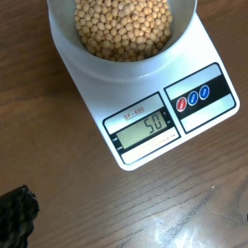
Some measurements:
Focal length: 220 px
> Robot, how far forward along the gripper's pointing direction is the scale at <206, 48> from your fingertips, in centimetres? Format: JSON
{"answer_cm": 18.4}
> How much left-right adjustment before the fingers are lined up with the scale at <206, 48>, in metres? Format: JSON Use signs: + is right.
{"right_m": 0.068}
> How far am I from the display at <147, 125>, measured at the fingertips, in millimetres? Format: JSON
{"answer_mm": 146}
